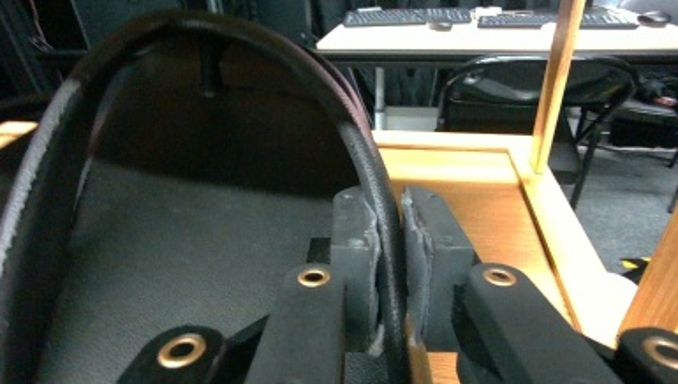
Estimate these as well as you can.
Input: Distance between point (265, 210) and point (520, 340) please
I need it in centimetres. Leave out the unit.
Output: 11.1
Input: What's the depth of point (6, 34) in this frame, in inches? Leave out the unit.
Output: 42.3
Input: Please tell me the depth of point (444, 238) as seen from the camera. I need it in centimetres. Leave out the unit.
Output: 7.7
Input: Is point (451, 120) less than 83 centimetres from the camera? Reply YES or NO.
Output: NO.
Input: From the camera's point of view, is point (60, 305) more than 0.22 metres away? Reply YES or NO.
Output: NO.
